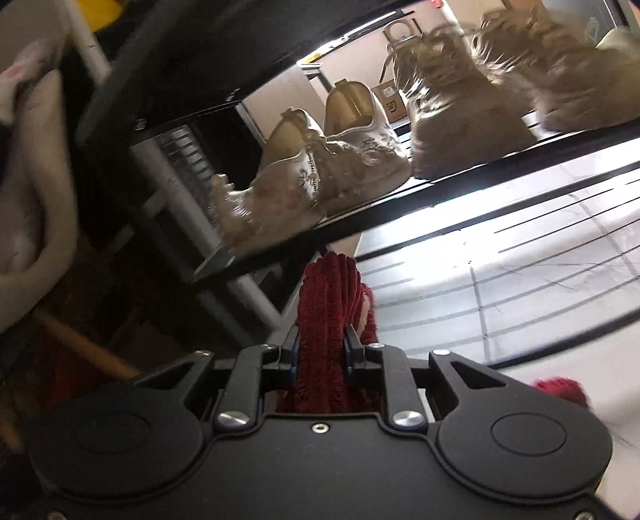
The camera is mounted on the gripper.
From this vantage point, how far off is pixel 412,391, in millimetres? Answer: 68 mm
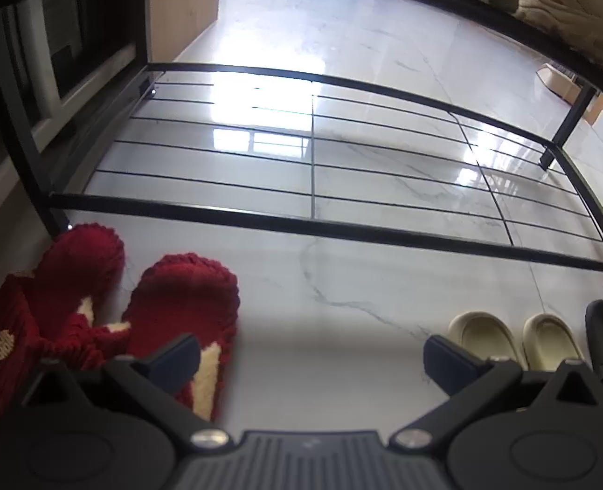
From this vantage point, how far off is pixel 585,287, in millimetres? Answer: 385 mm
